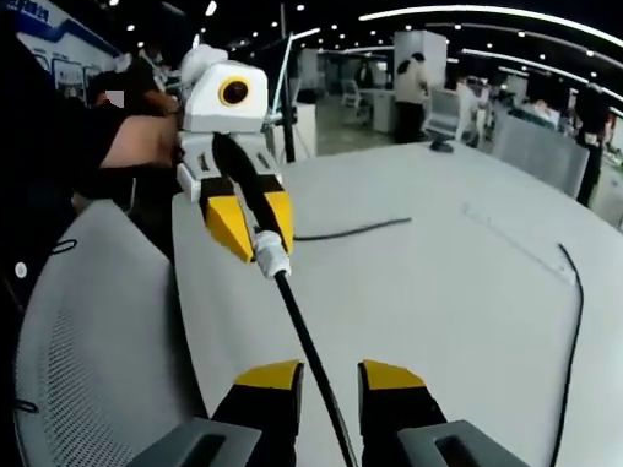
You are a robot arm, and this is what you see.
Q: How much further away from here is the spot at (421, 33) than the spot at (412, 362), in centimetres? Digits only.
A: 362.3
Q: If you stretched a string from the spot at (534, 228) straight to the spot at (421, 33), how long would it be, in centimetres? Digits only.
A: 565.7
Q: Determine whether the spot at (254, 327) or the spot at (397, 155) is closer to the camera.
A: spot at (254, 327)
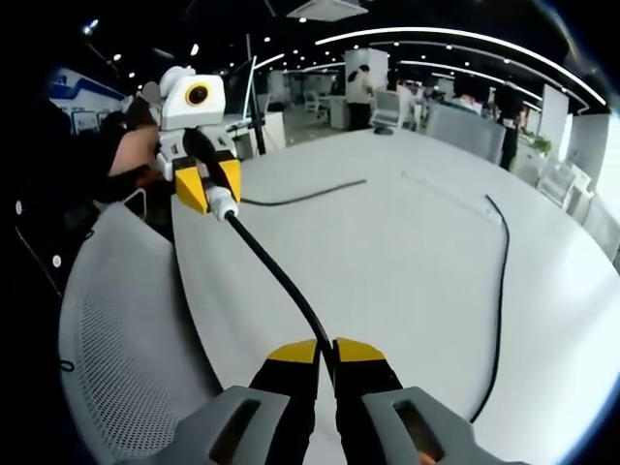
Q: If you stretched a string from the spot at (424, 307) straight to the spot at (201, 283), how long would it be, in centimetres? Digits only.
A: 33.0
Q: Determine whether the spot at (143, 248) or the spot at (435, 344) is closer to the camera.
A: spot at (435, 344)
